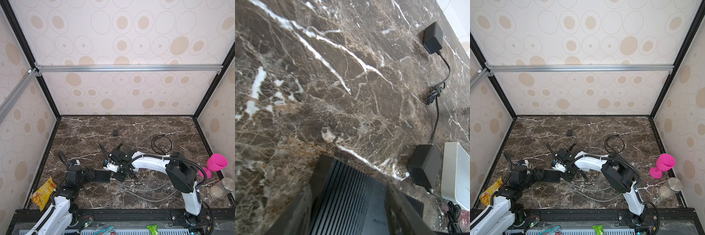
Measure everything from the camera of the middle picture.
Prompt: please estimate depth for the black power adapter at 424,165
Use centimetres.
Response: approximately 18.5 centimetres

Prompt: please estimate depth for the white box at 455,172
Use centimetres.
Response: approximately 24.4 centimetres

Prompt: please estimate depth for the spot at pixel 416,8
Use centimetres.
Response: approximately 30.7 centimetres

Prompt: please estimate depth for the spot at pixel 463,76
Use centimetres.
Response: approximately 43.5 centimetres

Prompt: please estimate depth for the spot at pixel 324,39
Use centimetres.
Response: approximately 14.9 centimetres

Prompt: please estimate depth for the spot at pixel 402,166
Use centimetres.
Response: approximately 19.5 centimetres

